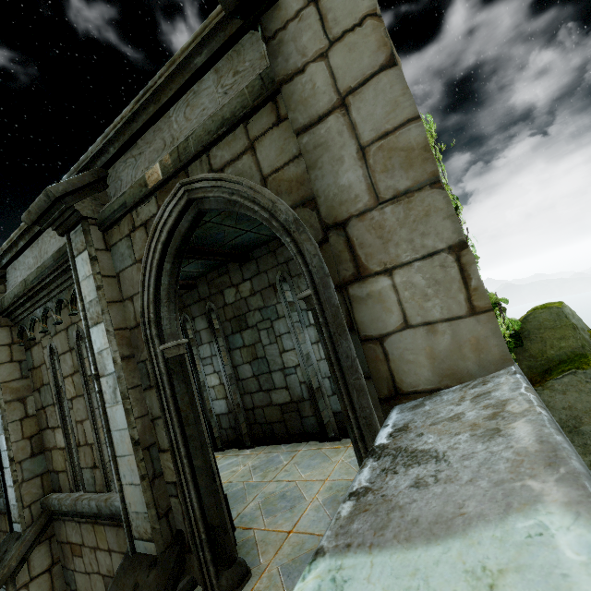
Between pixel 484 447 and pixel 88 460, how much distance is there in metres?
5.71

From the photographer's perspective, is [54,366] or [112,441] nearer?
[112,441]

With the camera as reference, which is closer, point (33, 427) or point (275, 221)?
point (275, 221)

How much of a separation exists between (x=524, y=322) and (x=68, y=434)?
727cm

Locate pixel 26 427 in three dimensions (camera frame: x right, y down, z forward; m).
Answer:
(-4.78, 2.33, 5.24)

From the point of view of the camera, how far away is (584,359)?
11.4 feet

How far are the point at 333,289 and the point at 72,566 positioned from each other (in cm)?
655

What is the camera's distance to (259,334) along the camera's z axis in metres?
6.66

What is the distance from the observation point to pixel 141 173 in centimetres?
355

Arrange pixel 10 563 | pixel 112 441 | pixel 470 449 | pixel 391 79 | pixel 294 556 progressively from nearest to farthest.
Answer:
pixel 470 449, pixel 391 79, pixel 294 556, pixel 112 441, pixel 10 563

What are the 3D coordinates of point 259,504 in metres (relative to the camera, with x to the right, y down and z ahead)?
(-0.52, 3.07, 4.33)

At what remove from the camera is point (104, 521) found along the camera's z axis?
14.1ft

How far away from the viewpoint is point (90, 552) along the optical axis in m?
4.57

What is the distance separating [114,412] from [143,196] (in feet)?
8.18

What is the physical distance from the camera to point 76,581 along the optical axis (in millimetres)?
4828

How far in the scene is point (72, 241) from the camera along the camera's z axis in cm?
376

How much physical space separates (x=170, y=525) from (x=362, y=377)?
2.86m

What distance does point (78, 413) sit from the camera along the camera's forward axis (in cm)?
468

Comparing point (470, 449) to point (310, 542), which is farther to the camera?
point (310, 542)

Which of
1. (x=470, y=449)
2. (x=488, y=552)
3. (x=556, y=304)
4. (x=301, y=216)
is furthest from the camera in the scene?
(x=556, y=304)

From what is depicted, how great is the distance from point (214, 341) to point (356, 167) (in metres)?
6.33

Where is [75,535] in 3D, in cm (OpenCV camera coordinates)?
(-355, 386, 477)

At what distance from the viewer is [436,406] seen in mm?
1393
